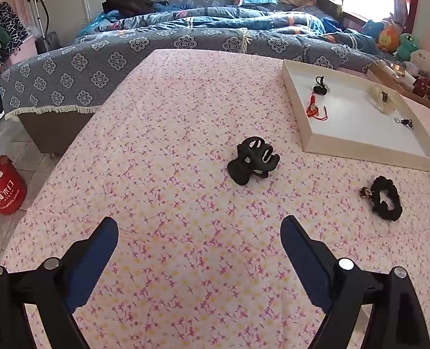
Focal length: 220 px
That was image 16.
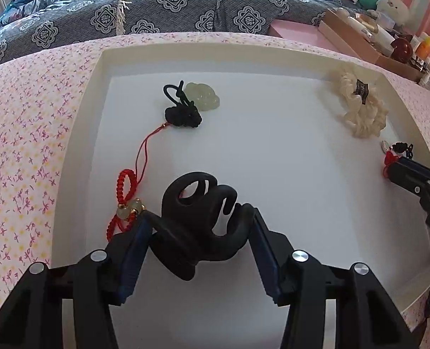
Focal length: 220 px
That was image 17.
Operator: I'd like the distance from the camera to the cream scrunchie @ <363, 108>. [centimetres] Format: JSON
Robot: {"answer_cm": 18.6}
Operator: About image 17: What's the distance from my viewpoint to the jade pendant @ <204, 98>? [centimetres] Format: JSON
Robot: {"answer_cm": 16.8}
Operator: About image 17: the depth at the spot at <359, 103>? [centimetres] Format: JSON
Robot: {"answer_cm": 16.8}
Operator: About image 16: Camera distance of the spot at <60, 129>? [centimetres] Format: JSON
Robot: {"answer_cm": 96.2}
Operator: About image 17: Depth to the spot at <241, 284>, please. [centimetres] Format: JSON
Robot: {"answer_cm": 11.9}
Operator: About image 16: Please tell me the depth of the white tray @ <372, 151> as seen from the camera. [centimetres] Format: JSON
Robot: {"answer_cm": 25.6}
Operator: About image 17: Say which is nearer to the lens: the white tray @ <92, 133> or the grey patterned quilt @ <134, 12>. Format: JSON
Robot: {"answer": "white tray"}
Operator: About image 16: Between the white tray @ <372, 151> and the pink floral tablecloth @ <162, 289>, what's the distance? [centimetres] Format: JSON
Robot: {"answer_cm": 31.3}
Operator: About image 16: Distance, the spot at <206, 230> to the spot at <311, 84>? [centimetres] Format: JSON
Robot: {"answer_cm": 37.1}
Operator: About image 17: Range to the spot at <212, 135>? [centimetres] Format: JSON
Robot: {"answer_cm": 16.2}
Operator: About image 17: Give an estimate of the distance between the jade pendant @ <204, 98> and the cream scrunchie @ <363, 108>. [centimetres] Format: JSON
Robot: {"answer_cm": 16.8}
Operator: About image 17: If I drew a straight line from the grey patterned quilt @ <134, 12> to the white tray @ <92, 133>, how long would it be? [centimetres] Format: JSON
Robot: {"answer_cm": 44.6}
